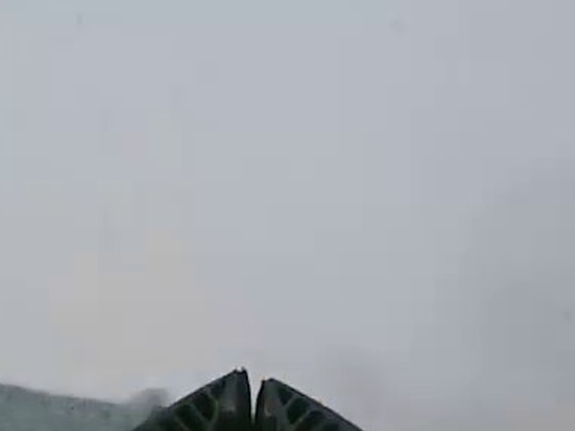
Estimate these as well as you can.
Tell me which of the pale wall at (261, 117) and the spot at pixel (60, 404) sits nearer to the lens. the pale wall at (261, 117)
Tell me which of the spot at pixel (518, 271) and the spot at pixel (364, 23) sits nearer to the lens. the spot at pixel (364, 23)
What is the Euclidean distance between the spot at pixel (518, 271) and the spot at pixel (364, 23)? In cm, please. 17.3 cm
camera to the spot at pixel (529, 141) distance pls
In cm, please. 35.8 cm
Please estimate how far the pale wall at (261, 117) lies from the spot at pixel (2, 68). In cm, please. 14.9 cm
